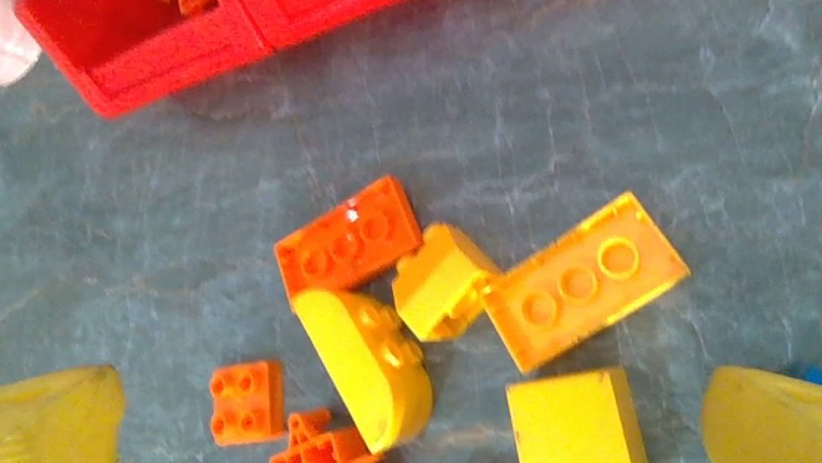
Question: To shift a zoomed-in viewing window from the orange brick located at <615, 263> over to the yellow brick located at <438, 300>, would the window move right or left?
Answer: left

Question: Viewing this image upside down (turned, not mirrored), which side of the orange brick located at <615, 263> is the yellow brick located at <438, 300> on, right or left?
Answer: right

